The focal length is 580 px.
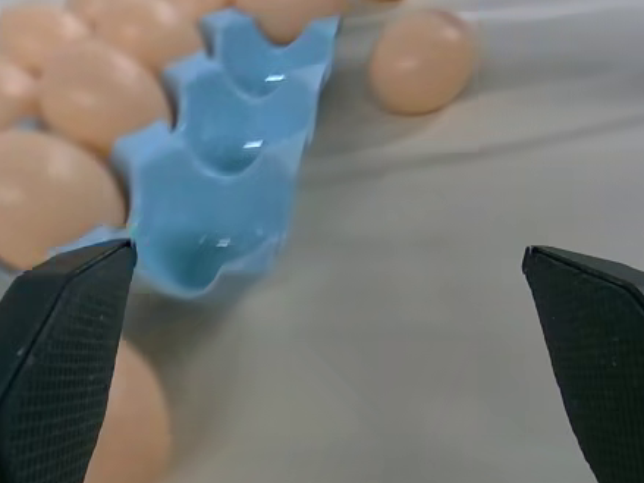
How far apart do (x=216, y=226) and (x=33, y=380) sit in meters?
0.119

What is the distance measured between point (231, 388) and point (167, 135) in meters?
0.080

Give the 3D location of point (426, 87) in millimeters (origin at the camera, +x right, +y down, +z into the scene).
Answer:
(42, -62, 233)

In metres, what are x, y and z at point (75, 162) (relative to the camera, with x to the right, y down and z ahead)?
(-0.070, -0.022, 0.159)

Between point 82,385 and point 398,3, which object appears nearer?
point 82,385

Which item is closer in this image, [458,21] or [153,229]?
[153,229]

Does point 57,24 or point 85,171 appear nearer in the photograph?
point 85,171

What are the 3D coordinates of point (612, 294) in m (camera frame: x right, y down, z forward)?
(0.039, 0.007, 0.080)

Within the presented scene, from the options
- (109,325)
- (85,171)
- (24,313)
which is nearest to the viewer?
(24,313)

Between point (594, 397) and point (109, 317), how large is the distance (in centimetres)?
7.2

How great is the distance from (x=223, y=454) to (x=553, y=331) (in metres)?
0.081

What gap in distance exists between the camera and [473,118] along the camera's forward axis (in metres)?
0.245

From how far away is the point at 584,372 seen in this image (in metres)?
0.086

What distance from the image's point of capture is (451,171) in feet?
0.715

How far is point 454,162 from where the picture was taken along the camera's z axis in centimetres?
22.3

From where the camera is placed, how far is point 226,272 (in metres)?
0.140

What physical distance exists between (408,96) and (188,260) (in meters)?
0.119

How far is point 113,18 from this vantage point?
0.216 m

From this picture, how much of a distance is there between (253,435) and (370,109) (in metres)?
0.163

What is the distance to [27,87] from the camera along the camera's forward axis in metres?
0.198

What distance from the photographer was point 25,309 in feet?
0.223

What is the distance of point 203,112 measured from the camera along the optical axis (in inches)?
8.15

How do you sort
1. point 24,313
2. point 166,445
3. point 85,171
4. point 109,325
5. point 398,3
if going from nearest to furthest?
point 24,313 → point 109,325 → point 166,445 → point 85,171 → point 398,3
